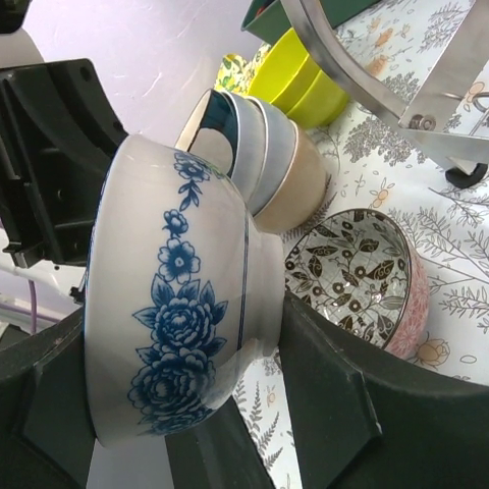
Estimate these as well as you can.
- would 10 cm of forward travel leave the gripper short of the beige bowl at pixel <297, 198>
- Yes
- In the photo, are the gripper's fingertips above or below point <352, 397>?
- Above
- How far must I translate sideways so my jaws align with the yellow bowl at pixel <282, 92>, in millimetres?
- Right 79 mm
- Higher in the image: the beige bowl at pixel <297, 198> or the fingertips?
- The beige bowl at pixel <297, 198>
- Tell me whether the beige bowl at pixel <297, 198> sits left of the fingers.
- No
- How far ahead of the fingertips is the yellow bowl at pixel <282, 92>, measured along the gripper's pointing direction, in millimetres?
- 279 mm
